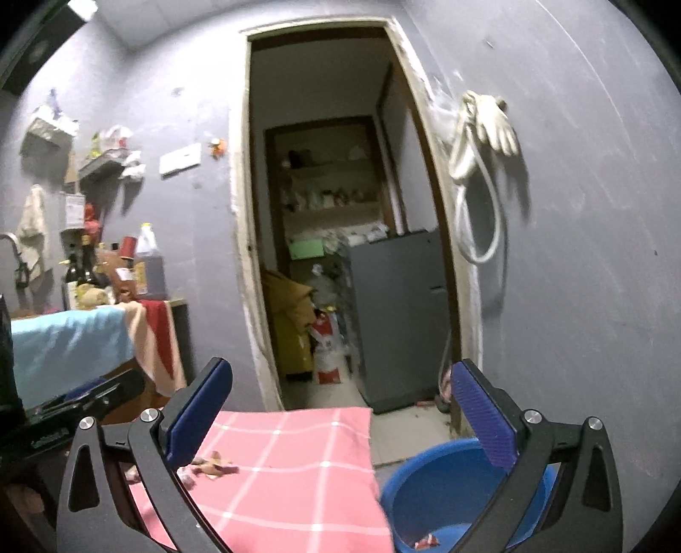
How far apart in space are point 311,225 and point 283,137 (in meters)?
0.879

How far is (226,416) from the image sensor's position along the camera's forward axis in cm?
44.9

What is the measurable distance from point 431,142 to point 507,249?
47.0 cm

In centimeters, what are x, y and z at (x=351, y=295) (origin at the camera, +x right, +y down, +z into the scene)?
(6.4, 5.9, 123.1)

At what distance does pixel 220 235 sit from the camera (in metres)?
0.774

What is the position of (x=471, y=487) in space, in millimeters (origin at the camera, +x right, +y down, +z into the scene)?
(264, 403, 345)

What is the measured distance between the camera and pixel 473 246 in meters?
0.789

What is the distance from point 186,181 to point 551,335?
125.1cm

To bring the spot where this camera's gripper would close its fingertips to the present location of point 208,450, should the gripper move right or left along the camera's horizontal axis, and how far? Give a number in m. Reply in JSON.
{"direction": "left", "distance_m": 0.217}

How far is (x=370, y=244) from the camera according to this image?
1153mm

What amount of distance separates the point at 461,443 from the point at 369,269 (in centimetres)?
86.4

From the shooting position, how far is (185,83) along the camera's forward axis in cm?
73.5

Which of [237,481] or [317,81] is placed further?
[317,81]

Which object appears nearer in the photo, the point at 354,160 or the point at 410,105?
the point at 410,105

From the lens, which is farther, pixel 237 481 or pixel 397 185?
pixel 397 185

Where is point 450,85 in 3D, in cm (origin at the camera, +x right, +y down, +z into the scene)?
(44.8, -79.0, 74.7)

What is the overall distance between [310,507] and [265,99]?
2.261m

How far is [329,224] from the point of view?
6.818ft

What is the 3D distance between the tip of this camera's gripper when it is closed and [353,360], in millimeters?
1476

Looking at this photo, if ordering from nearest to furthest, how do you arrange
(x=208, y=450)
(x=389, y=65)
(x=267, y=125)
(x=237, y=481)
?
(x=237, y=481) → (x=208, y=450) → (x=389, y=65) → (x=267, y=125)

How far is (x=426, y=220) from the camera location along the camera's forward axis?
1465 mm

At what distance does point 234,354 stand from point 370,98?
207.7cm

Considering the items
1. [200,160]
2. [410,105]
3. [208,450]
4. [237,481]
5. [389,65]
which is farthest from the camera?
[389,65]

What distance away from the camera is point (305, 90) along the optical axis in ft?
5.195

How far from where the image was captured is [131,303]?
492mm

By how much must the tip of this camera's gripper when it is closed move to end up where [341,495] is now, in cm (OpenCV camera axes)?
(0.3, 20.0, 9.1)

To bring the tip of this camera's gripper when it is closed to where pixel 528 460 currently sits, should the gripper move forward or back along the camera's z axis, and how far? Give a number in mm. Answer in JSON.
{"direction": "back", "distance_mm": 86}
